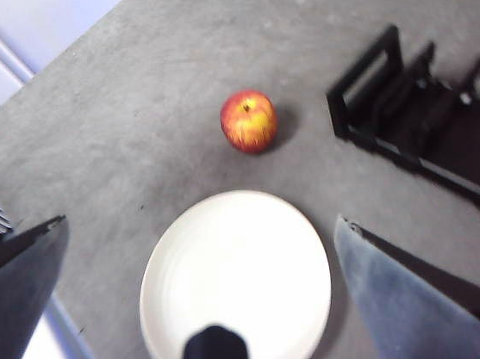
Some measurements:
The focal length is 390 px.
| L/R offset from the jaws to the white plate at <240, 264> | Right: 0.032m |
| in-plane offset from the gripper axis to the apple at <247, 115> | Right: 0.045m, down: 0.056m |
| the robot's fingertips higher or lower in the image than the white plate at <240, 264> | Higher |
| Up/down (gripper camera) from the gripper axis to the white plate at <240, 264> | Down |
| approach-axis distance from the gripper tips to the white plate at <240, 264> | 0.238m |
